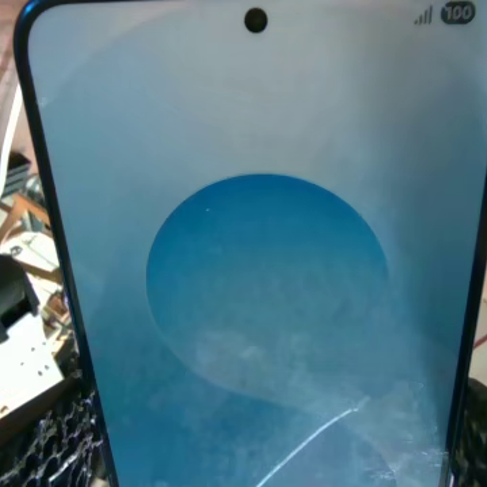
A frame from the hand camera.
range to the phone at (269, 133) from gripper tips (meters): 0.057
